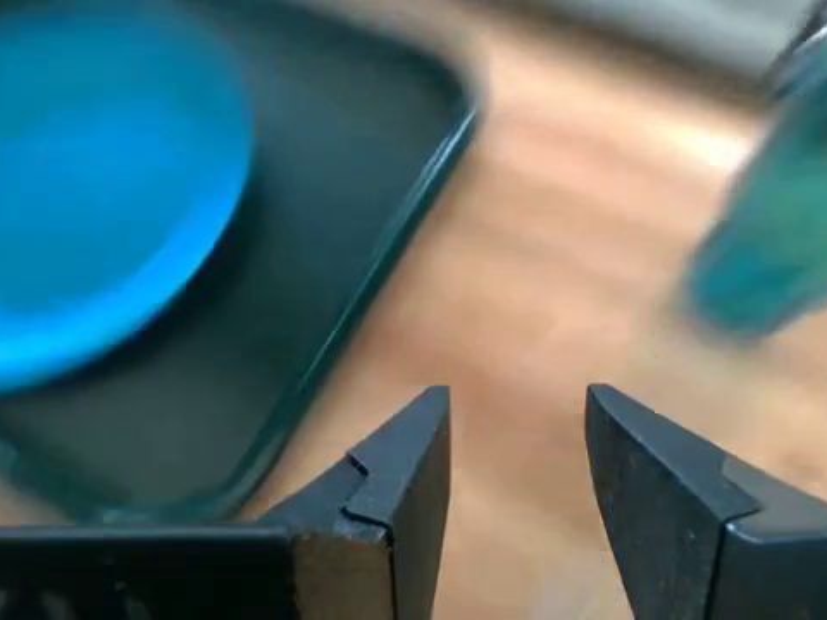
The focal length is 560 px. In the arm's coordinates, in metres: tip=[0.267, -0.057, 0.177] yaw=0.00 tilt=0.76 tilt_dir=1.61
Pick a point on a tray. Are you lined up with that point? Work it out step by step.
Tray: pixel (142, 441)
Where the gripper would land if lowered straight down: (504, 494)
Error right in the picture ≈ -0.191 m
Error up in the picture ≈ 0.026 m
Picture right, in the arm's axes = (cos(yaw), sin(yaw)) = (cos(0.00), sin(0.00)) = (1.000, 0.000)
Picture up, in the arm's axes = (-sin(yaw), cos(yaw)) = (0.000, 1.000)
Move = error right · picture right + error up · picture up = -0.191 · (1.000, 0.000) + 0.026 · (0.000, 1.000) = (-0.191, 0.026) m
Target = tip + move = (0.267, -0.057) + (-0.191, 0.026) = (0.076, -0.031) m
Length of the move = √((-0.191)² + 0.026²) = 0.193 m
Lined up (within 0.02 m)? 0.193 ≥ 0.02, so no
